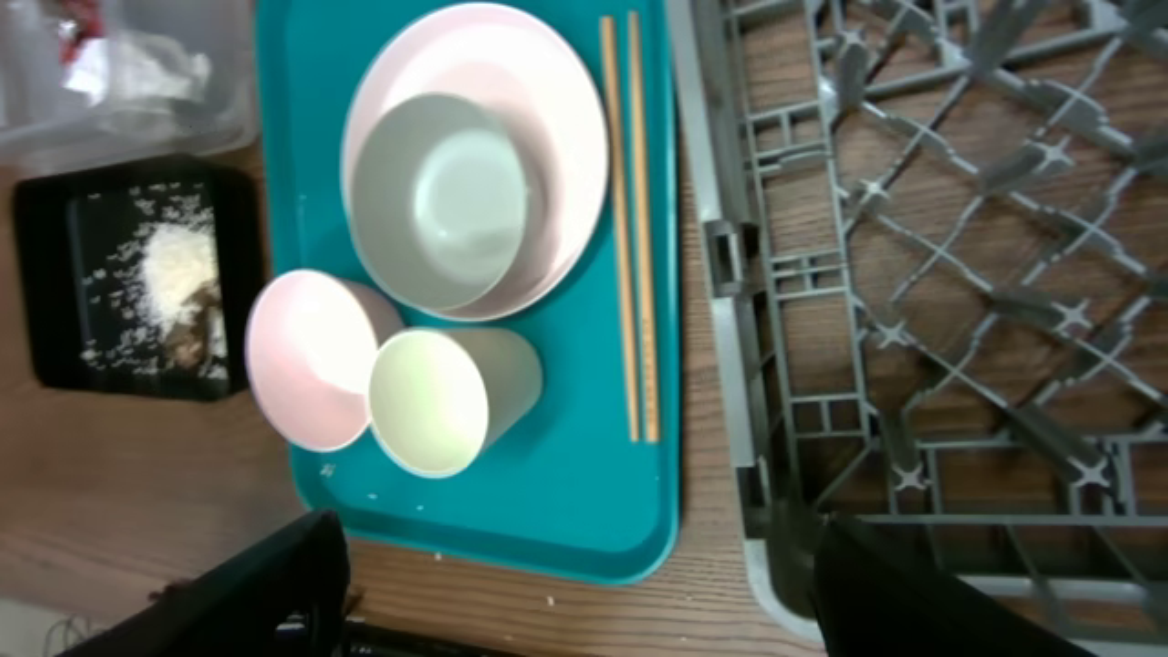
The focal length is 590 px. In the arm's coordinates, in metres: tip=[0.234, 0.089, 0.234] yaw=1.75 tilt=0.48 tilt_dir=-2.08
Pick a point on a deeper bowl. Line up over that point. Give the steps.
Deeper bowl: at (444, 203)
Spot straight below the gripper: (721, 372)
Error right in the picture: about -0.191 m
Error up in the picture: about 0.075 m
Picture right, in the arm's axes = (cos(yaw), sin(yaw)) = (cos(1.75), sin(1.75)) = (-0.178, 0.984)
Picture up, in the arm's axes = (-sin(yaw), cos(yaw)) = (-0.984, -0.178)
Move = error right * picture right + error up * picture up = -0.191 * (-0.178, 0.984) + 0.075 * (-0.984, -0.178) = (-0.040, -0.201) m
Target = tip + move = (0.234, 0.089) + (-0.040, -0.201) = (0.194, -0.112) m
Distance to move = sqrt((-0.040)^2 + (-0.201)^2) = 0.205 m
Lined up before the move (within 0.02 m)? 0.205 >= 0.02, so no
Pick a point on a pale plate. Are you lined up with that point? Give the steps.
Pale plate: at (480, 53)
Spot straight below the gripper: (721, 372)
Error right in the picture: about -0.160 m
Error up in the picture: about 0.162 m
Picture right, in the arm's axes = (cos(yaw), sin(yaw)) = (cos(1.75), sin(1.75)) = (-0.178, 0.984)
Picture up, in the arm's axes = (-sin(yaw), cos(yaw)) = (-0.984, -0.178)
Move = error right * picture right + error up * picture up = -0.160 * (-0.178, 0.984) + 0.162 * (-0.984, -0.178) = (-0.131, -0.186) m
Target = tip + move = (0.234, 0.089) + (-0.131, -0.186) = (0.103, -0.097) m
Distance to move = sqrt((-0.131)^2 + (-0.186)^2) = 0.228 m
Lined up (within 0.02 m)? 0.228 >= 0.02, so no
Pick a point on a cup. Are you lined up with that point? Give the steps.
Cup: at (457, 380)
Spot straight below the gripper: (721, 372)
Error right in the picture: about -0.147 m
Error up in the picture: about -0.024 m
Picture right, in the arm's axes = (cos(yaw), sin(yaw)) = (cos(1.75), sin(1.75)) = (-0.178, 0.984)
Picture up, in the arm's axes = (-sin(yaw), cos(yaw)) = (-0.984, -0.178)
Move = error right * picture right + error up * picture up = -0.147 * (-0.178, 0.984) + (-0.024) * (-0.984, -0.178) = (0.050, -0.140) m
Target = tip + move = (0.234, 0.089) + (0.050, -0.140) = (0.284, -0.051) m
Distance to move = sqrt(0.050^2 + (-0.140)^2) = 0.149 m
Lined up (within 0.02 m)? 0.149 >= 0.02, so no
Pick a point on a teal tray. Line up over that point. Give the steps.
Teal tray: at (561, 508)
Spot straight below the gripper: (721, 372)
Error right in the picture: about -0.111 m
Error up in the picture: about -0.116 m
Picture right, in the arm's axes = (cos(yaw), sin(yaw)) = (cos(1.75), sin(1.75)) = (-0.178, 0.984)
Picture up, in the arm's axes = (-sin(yaw), cos(yaw)) = (-0.984, -0.178)
Move = error right * picture right + error up * picture up = -0.111 * (-0.178, 0.984) + (-0.116) * (-0.984, -0.178) = (0.134, -0.089) m
Target = tip + move = (0.234, 0.089) + (0.134, -0.089) = (0.368, 0.000) m
Distance to move = sqrt(0.134^2 + (-0.089)^2) = 0.161 m
Lined up before the move (within 0.02 m)? 0.161 >= 0.02, so no
